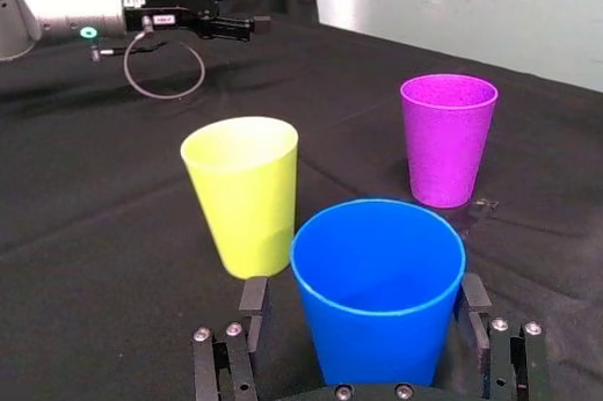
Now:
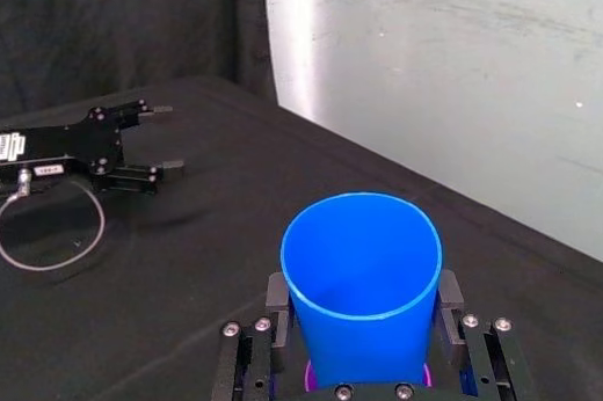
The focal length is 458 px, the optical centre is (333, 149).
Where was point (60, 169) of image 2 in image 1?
[173, 20]
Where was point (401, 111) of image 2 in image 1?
[440, 41]
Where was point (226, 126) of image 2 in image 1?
[286, 37]
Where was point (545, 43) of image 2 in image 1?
out of view
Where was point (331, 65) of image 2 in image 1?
[371, 7]
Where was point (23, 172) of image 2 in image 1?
[146, 18]
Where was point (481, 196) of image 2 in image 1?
hidden
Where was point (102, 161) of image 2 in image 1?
[206, 12]
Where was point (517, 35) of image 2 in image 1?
out of view
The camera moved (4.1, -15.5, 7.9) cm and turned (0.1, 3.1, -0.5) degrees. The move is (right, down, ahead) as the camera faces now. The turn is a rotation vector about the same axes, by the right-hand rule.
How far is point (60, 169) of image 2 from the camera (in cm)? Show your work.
In image 1: (173, 20)
Lens distortion: small
With the camera's turn undone = (173, 20) rotated by (-0.1, -3.1, 0.5) degrees = (146, 17)
Disparity in y = 17 − 169 = -152 px
Pixels from centre = 17 − 149 = -132 px
Depth = (focal length × move down − pixels from centre × move ahead) ÷ disparity = (458 × (-15.5) − (-132) × 7.9) ÷ (-152) = (-7099 − (-1042.8)) ÷ (-152) = -6056.2 ÷ (-152) = 39.8 cm
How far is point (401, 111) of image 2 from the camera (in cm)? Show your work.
In image 1: (440, 41)
Lens distortion: small
With the camera's turn undone = (440, 41) rotated by (-0.1, -3.1, 0.5) degrees = (415, 44)
Disparity in y = 44 − 111 = -67 px
Pixels from centre = 44 − 149 = -105 px
Depth = (focal length × move down − pixels from centre × move ahead) ÷ disparity = (458 × (-15.5) − (-105) × 7.9) ÷ (-67) = (-7099 − (-829.5)) ÷ (-67) = -6269.5 ÷ (-67) = 93.6 cm
